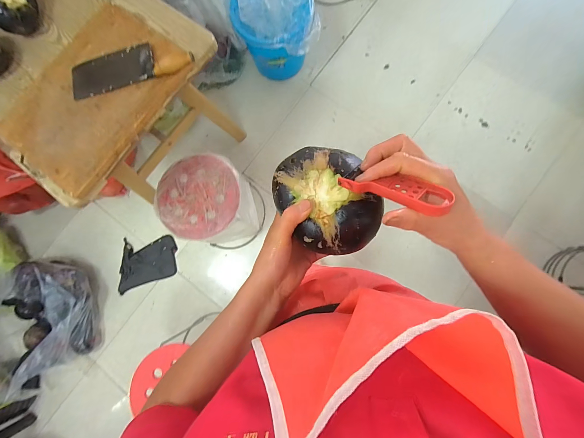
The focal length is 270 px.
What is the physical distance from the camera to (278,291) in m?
0.32

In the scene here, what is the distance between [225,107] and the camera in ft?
4.97

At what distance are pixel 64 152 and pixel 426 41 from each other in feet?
5.42

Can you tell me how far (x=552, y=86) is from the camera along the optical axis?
1291 mm

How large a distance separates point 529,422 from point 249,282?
0.25 m

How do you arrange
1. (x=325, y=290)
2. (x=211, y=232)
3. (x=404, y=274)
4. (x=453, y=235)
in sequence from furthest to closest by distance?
(x=404, y=274) → (x=211, y=232) → (x=325, y=290) → (x=453, y=235)

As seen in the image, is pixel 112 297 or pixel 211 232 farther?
pixel 112 297

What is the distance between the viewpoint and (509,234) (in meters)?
1.29

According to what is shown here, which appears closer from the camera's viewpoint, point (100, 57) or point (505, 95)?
point (100, 57)

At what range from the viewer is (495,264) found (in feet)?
0.89

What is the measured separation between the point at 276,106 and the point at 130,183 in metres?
0.84

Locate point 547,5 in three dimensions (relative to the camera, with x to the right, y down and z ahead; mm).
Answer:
(1298, -1083, 1388)

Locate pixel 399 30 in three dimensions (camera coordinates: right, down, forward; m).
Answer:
(0.575, -1.003, 1.457)

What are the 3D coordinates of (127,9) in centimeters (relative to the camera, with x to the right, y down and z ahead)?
(-46.0, -58.5, 76.4)

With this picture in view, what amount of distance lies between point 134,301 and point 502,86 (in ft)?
6.84

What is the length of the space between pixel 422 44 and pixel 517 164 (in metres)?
0.77

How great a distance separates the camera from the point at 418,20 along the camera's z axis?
4.773 feet

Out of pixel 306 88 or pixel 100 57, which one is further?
pixel 306 88

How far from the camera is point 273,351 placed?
0.23 m

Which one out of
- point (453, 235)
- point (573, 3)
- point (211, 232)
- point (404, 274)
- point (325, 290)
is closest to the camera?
point (453, 235)

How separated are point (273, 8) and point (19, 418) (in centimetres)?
214.1

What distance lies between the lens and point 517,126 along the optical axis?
131.3 cm

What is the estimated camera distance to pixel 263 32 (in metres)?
1.25
